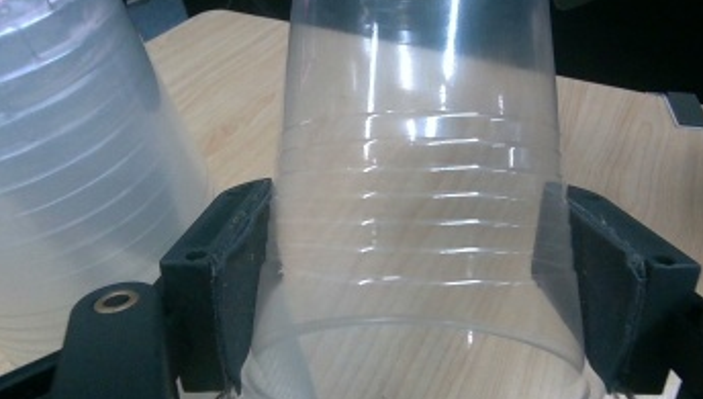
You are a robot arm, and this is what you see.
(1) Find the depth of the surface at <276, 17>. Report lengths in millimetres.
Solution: The surface at <276, 17> has a depth from the camera of 1451 mm.
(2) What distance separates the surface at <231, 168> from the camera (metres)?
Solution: The surface at <231, 168> has a depth from the camera of 0.318 m.
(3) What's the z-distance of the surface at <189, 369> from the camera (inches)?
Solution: The surface at <189, 369> lies at roughly 3.0 in from the camera.
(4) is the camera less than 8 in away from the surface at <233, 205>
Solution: yes
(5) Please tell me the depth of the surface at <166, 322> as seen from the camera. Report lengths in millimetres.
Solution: The distance from the camera to the surface at <166, 322> is 68 mm.
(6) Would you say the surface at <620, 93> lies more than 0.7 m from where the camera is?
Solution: no
